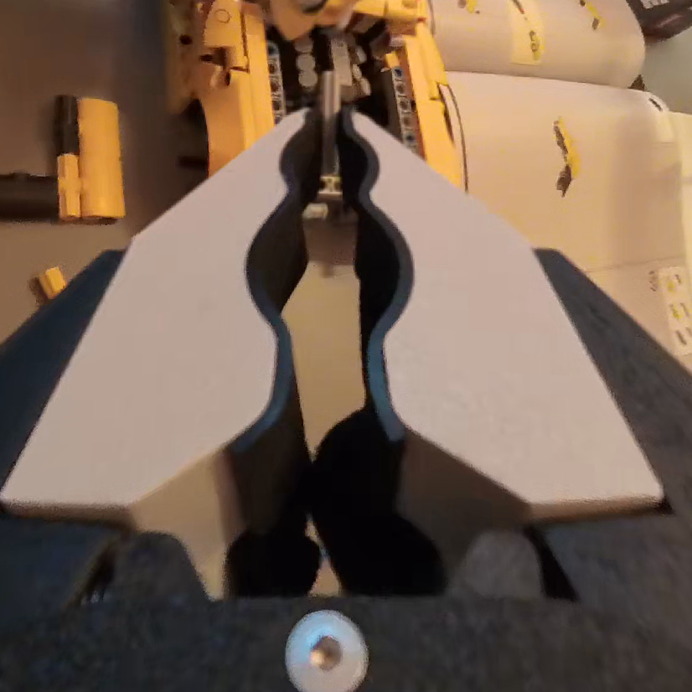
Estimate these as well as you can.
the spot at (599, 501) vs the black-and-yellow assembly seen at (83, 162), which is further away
The black-and-yellow assembly seen at (83, 162).

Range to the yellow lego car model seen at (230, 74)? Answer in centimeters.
23.5 centimeters.

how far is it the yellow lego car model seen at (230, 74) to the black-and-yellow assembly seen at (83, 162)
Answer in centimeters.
6.5 centimeters.

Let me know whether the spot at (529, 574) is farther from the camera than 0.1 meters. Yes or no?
No.

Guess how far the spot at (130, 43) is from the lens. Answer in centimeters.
26.3 centimeters.

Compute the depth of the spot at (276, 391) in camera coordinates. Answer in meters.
0.078 meters.

